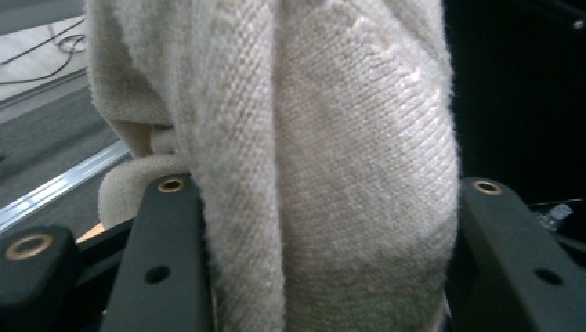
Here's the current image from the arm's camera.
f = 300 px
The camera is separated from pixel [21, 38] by 179 cm.
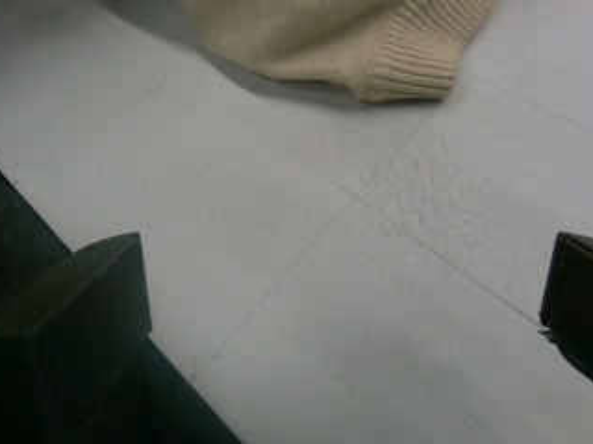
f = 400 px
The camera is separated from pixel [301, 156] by 20 cm.
